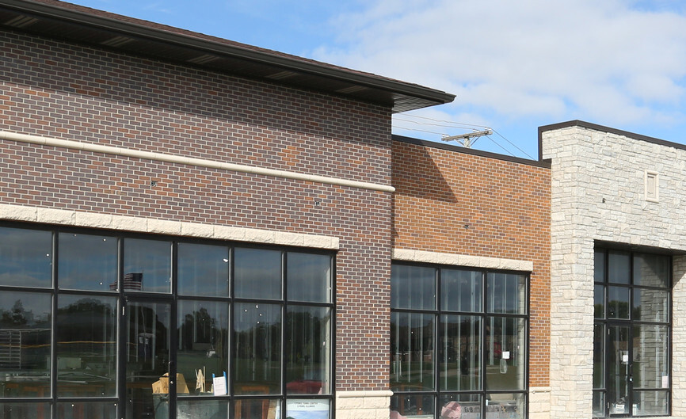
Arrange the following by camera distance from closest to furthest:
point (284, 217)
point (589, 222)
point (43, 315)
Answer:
point (43, 315)
point (284, 217)
point (589, 222)

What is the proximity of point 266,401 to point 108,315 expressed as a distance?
12.3ft

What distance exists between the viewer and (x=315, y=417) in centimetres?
2132

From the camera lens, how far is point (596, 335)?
2786 cm

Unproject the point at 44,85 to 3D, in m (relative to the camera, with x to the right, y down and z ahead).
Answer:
(-4.82, -2.00, 18.04)

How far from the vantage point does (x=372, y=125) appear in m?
22.6

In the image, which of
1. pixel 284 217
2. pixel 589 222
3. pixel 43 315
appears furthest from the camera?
pixel 589 222

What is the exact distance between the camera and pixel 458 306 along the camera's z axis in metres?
24.8

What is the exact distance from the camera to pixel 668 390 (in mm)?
29889

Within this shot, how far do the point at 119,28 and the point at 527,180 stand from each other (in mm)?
11871

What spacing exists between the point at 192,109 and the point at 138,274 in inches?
122

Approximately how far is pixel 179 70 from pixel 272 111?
2125mm

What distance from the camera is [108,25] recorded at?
17872 mm

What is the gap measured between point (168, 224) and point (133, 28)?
3.41 metres

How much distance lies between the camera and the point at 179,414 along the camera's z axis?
1936 cm

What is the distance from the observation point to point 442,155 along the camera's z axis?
24.6 m

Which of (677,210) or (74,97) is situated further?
(677,210)

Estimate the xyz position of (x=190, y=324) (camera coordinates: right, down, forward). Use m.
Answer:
(-2.68, 2.02, 19.56)

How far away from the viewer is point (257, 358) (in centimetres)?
2051

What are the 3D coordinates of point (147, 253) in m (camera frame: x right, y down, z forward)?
(-3.36, 0.76, 19.15)

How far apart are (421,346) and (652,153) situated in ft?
30.1

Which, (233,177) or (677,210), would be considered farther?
(677,210)

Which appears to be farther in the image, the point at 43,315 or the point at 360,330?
the point at 360,330
